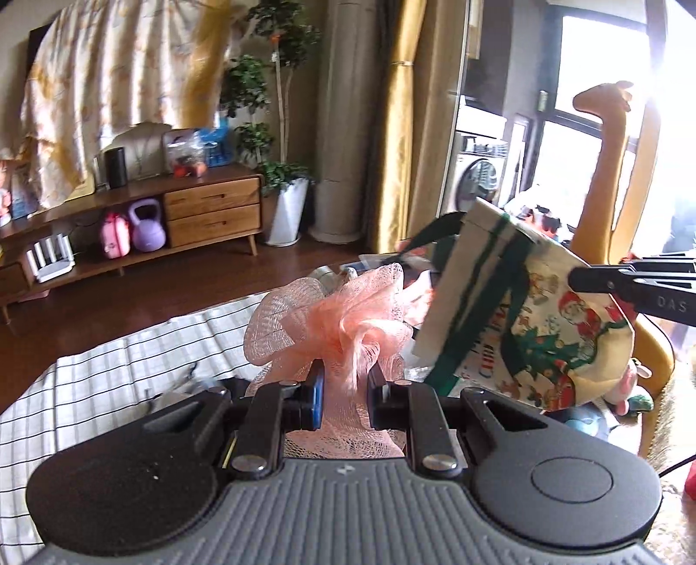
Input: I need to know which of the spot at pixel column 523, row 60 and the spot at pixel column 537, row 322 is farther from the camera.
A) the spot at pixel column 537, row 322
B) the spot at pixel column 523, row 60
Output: B)
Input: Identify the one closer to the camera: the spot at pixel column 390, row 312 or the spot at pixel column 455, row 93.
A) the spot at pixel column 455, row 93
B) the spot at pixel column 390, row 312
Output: B)
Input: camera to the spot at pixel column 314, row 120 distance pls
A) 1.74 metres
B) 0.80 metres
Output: A)
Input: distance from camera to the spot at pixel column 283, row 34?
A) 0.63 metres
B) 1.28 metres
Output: B)
